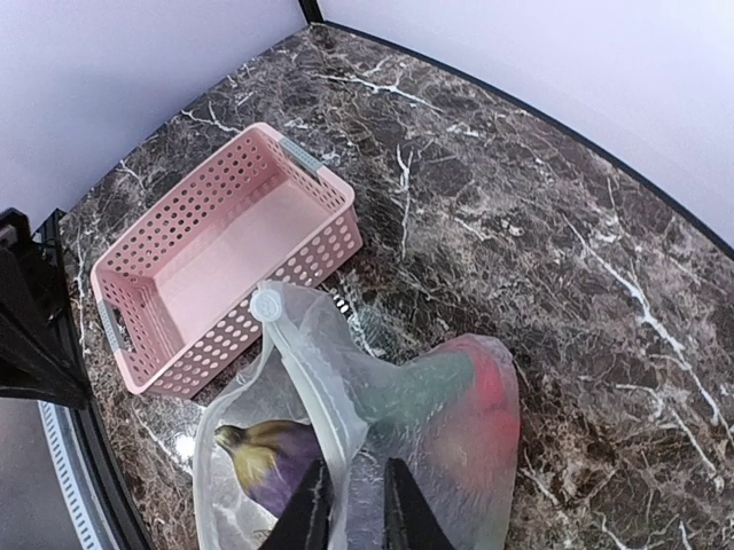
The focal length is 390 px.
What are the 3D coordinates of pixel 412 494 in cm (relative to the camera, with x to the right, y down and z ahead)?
(1.2, 4.6, 7.4)

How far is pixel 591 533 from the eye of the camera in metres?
0.25

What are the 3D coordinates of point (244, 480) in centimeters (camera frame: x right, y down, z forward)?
(-5.4, 9.8, 16.6)

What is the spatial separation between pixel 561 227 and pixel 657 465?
0.27 metres

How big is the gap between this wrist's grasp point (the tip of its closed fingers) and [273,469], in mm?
86

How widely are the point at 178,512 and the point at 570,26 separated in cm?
70.3

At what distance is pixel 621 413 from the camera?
288mm

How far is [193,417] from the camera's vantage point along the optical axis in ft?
1.28

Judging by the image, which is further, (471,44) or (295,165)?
(471,44)

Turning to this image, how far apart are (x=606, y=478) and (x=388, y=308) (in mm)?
270

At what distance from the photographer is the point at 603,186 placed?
0.39m

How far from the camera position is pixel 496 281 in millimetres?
379

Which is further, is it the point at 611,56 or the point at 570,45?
the point at 570,45

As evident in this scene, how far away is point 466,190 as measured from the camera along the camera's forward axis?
0.44 metres

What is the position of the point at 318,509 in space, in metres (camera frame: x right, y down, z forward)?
(-0.008, 0.048, 0.071)

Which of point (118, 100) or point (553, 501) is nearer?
point (553, 501)

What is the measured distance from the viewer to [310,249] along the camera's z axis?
1.202 feet

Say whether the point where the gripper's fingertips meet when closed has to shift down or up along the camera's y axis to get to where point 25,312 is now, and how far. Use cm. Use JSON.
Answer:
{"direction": "up", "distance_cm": 3.6}

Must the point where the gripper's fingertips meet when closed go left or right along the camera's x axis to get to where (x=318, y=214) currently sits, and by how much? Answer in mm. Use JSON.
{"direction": "left", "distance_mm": 46}

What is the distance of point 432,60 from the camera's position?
57.3 centimetres

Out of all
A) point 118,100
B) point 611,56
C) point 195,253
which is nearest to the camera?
point 611,56

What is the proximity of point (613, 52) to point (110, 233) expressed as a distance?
771 millimetres

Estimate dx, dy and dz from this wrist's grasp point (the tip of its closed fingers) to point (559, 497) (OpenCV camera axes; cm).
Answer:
(17.5, 14.0, 17.8)

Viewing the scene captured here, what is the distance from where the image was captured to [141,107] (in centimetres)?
68.1

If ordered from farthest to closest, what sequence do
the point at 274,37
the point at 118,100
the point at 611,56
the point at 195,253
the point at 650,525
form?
the point at 274,37 > the point at 118,100 > the point at 195,253 > the point at 611,56 > the point at 650,525

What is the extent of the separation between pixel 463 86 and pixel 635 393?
18.34 inches

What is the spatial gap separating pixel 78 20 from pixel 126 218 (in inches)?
15.57
